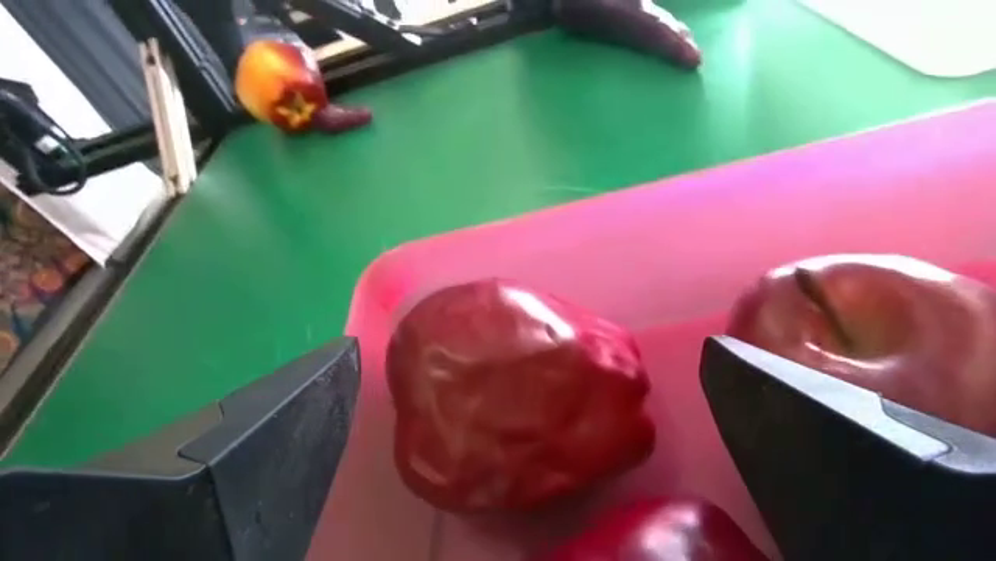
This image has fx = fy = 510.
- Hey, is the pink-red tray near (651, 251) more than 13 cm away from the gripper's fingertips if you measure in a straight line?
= no
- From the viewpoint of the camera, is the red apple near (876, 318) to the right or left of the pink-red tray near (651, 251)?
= right
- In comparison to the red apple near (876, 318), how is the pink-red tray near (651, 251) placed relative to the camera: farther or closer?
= farther
